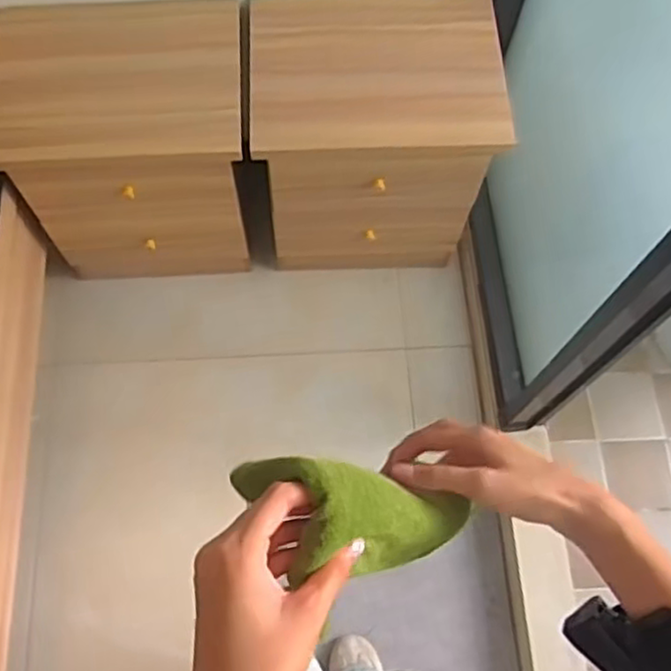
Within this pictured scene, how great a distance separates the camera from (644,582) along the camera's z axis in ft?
1.338

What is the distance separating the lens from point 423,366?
5.441ft

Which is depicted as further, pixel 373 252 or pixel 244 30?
pixel 373 252

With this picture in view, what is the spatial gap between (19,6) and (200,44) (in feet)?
1.181

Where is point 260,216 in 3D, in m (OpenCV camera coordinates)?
(-0.164, -0.259, 1.484)

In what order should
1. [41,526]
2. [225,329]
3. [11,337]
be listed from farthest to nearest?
[225,329]
[41,526]
[11,337]

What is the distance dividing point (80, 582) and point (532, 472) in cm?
136.2

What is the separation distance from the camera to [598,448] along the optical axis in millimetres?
1548

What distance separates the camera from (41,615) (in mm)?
1454

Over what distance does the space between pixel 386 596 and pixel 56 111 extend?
3.798ft

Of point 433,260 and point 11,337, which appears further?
point 433,260

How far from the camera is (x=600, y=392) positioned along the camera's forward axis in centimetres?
165.3

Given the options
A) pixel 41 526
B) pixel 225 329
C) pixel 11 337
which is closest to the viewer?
pixel 11 337

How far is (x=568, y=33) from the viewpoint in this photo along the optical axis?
4.048ft

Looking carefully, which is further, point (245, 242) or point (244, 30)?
point (245, 242)

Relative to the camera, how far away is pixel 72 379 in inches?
59.25

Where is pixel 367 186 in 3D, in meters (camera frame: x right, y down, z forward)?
(0.063, -0.301, 1.392)

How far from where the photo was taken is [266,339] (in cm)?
168.3

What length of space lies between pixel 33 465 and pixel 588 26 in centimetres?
139.4

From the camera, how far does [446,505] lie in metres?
0.457

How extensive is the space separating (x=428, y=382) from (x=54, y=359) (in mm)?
894

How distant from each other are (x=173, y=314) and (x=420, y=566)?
0.815 metres

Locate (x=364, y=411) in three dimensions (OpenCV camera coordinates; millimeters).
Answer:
(66, 175, 1570)
